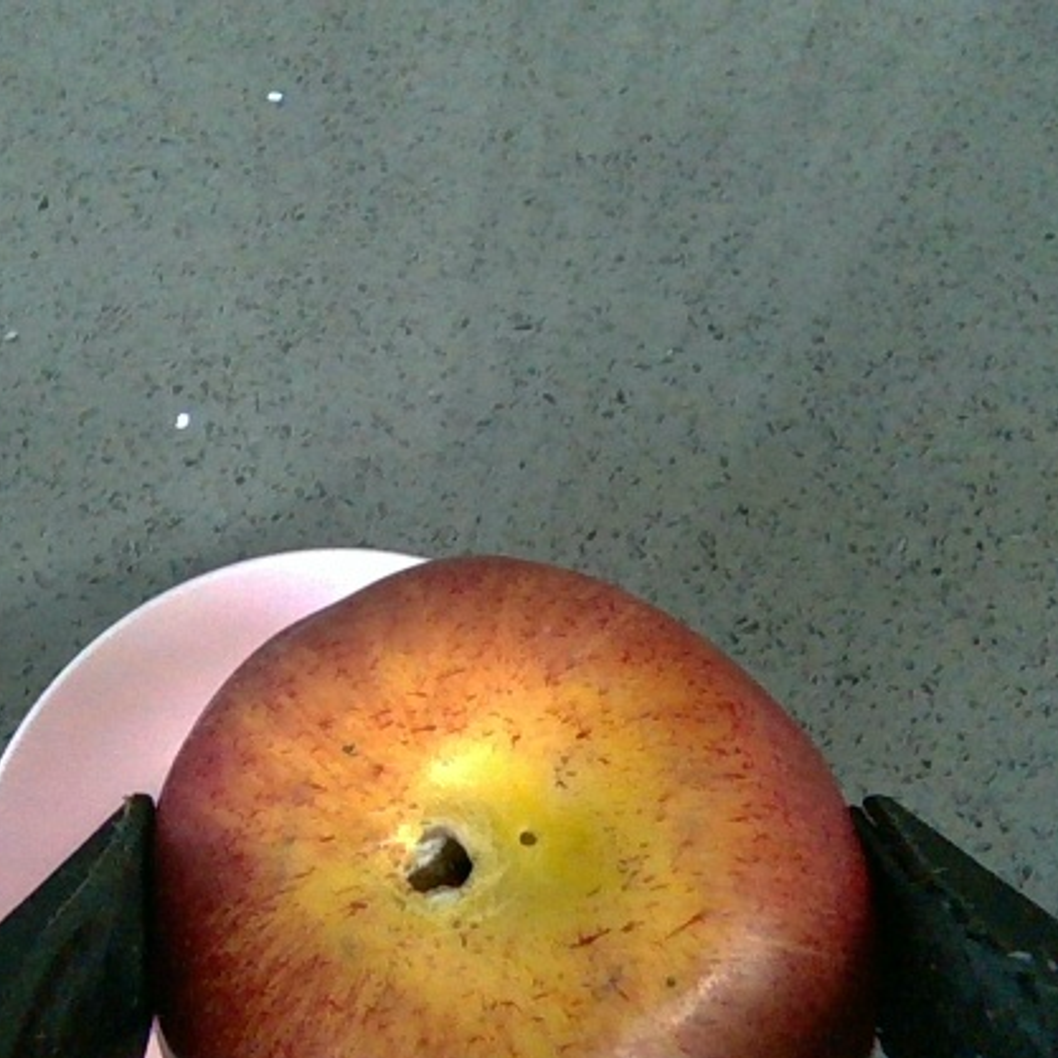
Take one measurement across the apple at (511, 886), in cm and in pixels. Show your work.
Real size ≈ 6.3 cm
Edge pixels: (156, 886), (866, 886)
Size in the image = 866 − 156 = 710 px
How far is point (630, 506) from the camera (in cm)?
24.1
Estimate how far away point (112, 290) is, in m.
0.256
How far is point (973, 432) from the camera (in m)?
0.257
